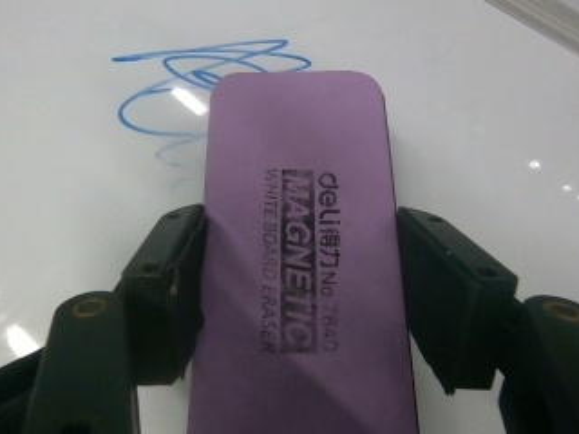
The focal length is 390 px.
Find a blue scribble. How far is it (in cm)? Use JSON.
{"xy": [243, 56], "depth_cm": 15.2}
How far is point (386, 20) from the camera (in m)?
0.159
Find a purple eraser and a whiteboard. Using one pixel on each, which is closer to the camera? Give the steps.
Purple eraser: pixel (301, 369), depth ≈ 8.0 cm
Whiteboard: pixel (28, 185), depth ≈ 13.3 cm
Depths: 8.0 < 13.3
Closer to the camera: purple eraser
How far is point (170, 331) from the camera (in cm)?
6.9
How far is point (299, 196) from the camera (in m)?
0.091
